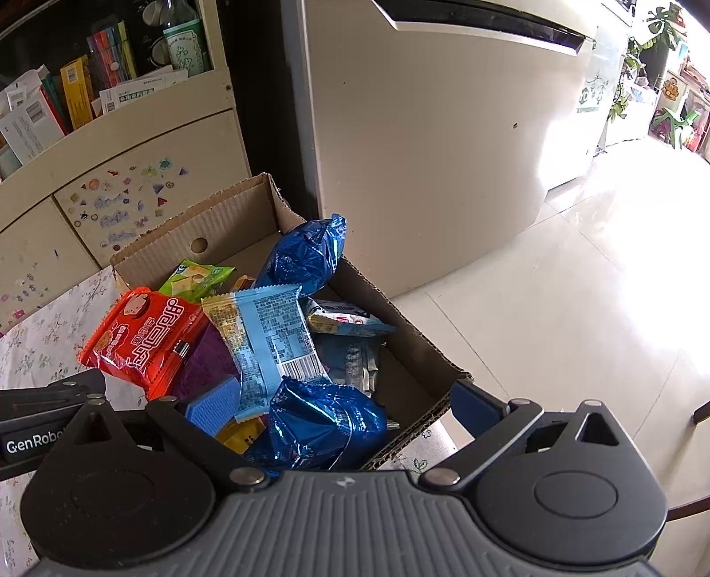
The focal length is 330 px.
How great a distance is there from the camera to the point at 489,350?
65.2 cm

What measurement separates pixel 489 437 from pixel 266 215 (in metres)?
0.342

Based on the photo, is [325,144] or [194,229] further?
[325,144]

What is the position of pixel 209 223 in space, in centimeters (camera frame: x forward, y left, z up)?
(32.0, 14.3, 8.5)

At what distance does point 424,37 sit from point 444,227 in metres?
0.354

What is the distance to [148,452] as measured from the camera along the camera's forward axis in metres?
0.058

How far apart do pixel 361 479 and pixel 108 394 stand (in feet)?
1.107

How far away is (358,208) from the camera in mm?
444

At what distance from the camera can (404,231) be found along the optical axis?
529 millimetres

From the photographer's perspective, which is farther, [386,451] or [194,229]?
[194,229]

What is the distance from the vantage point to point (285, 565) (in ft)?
0.118

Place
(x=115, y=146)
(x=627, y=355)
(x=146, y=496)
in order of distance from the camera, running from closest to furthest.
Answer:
1. (x=146, y=496)
2. (x=115, y=146)
3. (x=627, y=355)

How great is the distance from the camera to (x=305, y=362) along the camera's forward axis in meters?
0.203

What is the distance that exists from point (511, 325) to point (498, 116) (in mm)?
457

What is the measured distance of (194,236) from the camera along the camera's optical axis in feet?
1.041

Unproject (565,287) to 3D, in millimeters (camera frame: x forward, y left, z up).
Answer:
(751, -598, 43)

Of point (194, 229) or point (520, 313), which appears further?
point (520, 313)

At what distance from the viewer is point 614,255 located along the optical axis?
2.731ft

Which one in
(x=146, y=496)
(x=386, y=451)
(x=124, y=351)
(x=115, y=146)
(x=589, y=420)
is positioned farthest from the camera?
(x=115, y=146)

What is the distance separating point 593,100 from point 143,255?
3.975 feet

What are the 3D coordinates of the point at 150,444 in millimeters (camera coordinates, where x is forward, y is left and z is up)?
(76, 56, -40)

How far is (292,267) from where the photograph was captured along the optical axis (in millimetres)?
228

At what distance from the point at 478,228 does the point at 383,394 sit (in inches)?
20.21
